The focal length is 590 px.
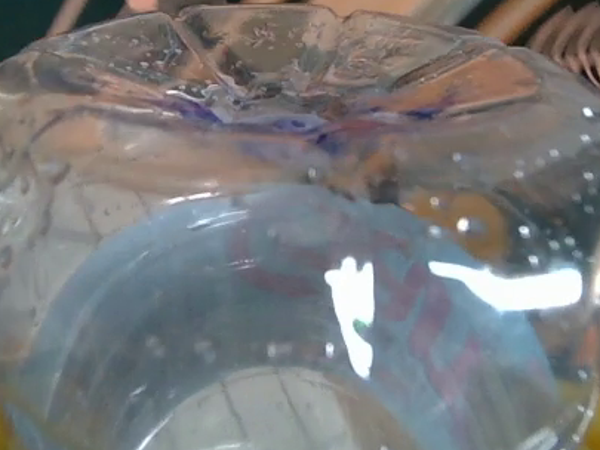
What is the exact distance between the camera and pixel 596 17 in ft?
2.300

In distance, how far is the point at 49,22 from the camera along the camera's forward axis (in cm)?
54.1

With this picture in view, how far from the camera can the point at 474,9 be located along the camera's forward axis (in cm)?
78.8

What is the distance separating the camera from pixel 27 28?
0.535m

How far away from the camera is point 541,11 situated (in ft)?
2.420

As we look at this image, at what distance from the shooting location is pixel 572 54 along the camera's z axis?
71.6 cm
